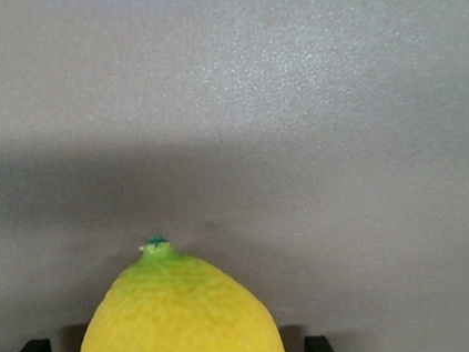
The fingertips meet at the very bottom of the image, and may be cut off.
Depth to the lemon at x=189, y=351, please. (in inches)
4.0 inches
